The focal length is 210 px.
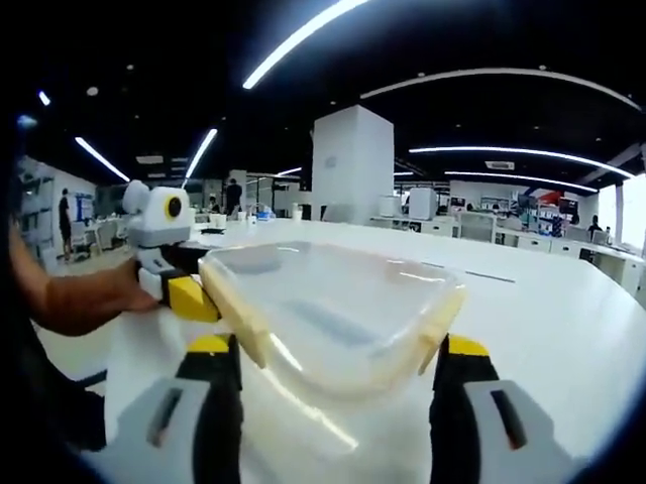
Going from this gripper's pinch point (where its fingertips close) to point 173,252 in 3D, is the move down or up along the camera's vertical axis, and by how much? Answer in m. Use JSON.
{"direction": "up", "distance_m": 0.047}

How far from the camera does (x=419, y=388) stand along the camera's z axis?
0.388 feet

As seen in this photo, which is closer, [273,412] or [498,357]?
[273,412]

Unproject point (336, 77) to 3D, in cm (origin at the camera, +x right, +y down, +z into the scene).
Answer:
(4.0, -232.5, 227.8)

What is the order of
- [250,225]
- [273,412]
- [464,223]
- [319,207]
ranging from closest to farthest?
[273,412]
[250,225]
[464,223]
[319,207]

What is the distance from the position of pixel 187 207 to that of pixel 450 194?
20.235ft

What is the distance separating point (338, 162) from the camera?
320.6 cm

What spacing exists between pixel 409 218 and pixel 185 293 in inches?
105.58

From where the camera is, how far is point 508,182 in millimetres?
4320

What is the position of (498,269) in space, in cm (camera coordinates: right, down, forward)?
(39.2, 5.9, 39.5)

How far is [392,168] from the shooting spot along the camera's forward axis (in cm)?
354.5

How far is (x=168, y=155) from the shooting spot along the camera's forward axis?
4.397 meters

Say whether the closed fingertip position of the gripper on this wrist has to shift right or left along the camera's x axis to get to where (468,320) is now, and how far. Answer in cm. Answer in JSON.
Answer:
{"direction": "right", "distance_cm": 15.0}

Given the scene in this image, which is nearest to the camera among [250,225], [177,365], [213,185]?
[177,365]

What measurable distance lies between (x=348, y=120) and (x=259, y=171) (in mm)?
3164

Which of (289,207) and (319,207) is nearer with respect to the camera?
(319,207)

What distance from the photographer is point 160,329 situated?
0.522 ft

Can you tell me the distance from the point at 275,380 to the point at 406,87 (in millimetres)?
3417

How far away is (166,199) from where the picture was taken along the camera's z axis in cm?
16.9

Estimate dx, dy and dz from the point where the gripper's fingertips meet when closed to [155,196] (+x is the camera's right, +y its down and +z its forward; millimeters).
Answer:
(-194, -106, 31)

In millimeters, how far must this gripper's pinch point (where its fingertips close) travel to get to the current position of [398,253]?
477

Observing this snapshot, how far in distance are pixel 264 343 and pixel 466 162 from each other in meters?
6.247

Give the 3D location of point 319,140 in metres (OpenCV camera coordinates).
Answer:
(-0.250, -1.838, 3.436)

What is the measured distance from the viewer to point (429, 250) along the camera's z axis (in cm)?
62.1

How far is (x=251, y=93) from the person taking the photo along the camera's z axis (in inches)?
101.65

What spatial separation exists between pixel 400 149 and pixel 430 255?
4931mm
